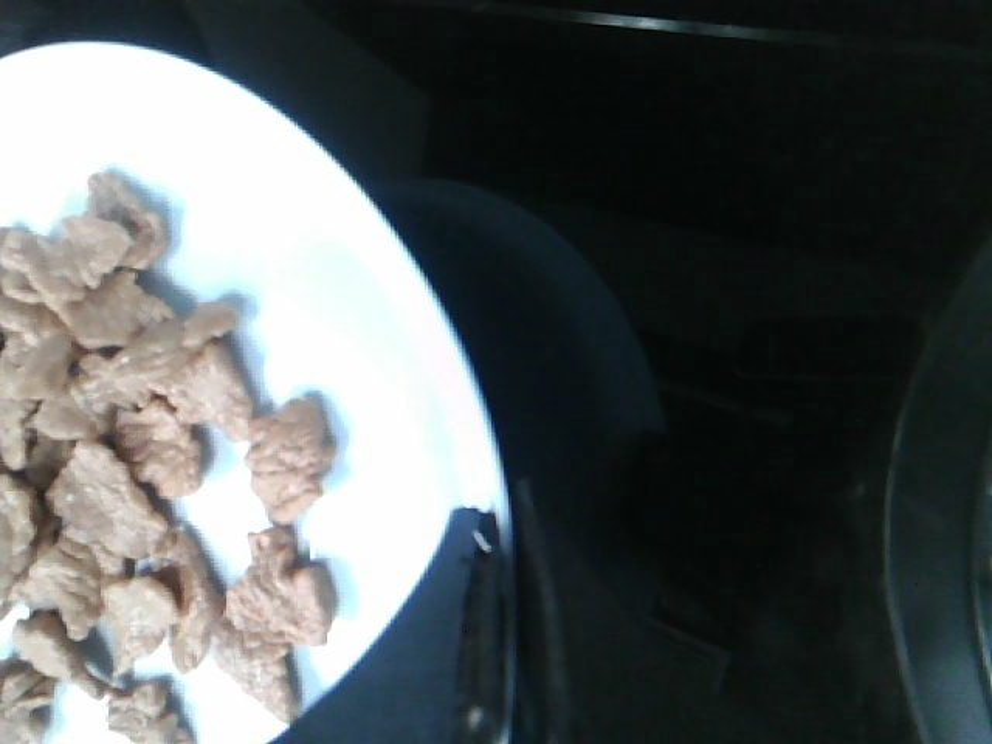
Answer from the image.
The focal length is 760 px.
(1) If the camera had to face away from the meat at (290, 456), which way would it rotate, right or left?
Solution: right
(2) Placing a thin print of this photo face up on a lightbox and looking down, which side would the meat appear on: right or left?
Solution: left
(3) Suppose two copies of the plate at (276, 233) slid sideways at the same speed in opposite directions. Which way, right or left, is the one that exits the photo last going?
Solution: right
